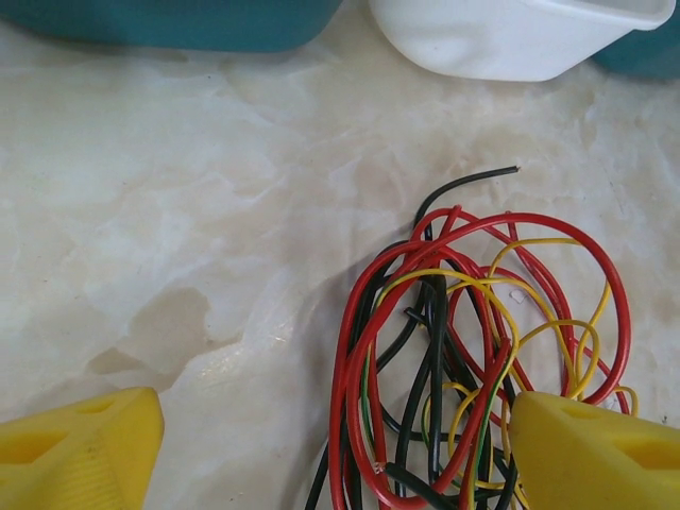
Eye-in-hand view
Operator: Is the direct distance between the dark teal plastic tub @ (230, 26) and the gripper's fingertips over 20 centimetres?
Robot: No
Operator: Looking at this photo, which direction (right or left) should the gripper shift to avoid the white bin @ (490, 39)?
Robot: Left
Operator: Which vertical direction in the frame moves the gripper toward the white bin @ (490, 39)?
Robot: Up
